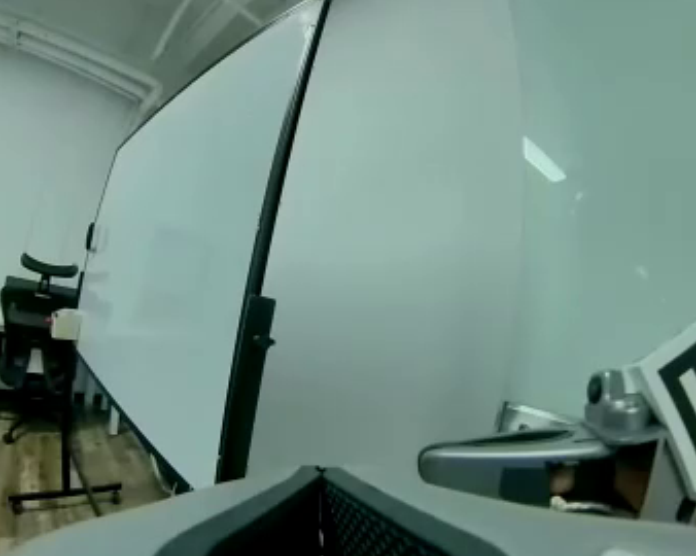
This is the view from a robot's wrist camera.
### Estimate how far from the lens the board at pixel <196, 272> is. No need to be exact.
about 0.5 m

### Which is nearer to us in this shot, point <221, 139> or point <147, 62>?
point <221, 139>

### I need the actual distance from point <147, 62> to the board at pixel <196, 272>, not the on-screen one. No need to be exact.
about 3.7 m

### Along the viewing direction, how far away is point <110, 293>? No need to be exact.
about 0.8 m

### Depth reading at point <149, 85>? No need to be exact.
about 2.6 m

